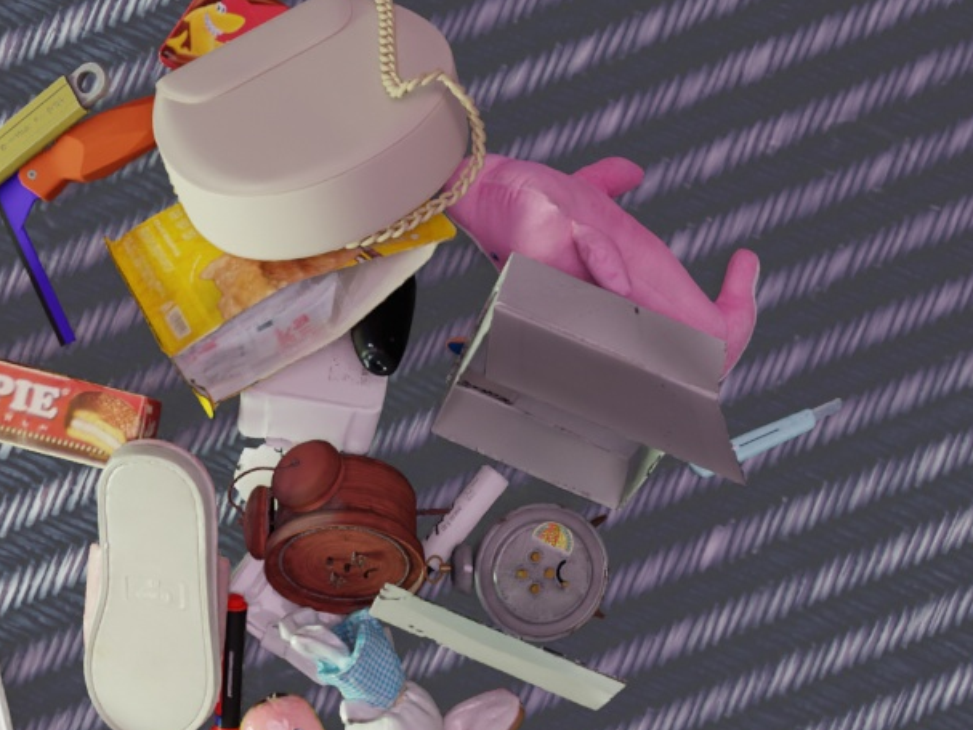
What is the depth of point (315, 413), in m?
1.068
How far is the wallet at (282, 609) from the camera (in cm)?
113.5
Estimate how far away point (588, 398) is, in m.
0.889
